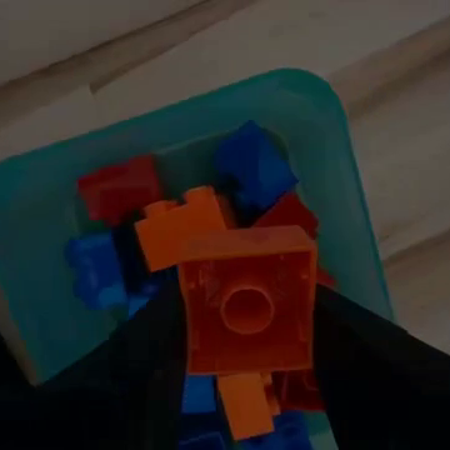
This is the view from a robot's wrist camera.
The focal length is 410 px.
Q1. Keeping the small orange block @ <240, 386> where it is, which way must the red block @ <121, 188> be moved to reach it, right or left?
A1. right

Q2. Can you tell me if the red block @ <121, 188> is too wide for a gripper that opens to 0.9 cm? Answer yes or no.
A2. Yes

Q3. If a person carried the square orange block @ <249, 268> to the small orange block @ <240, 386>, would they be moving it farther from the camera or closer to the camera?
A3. farther

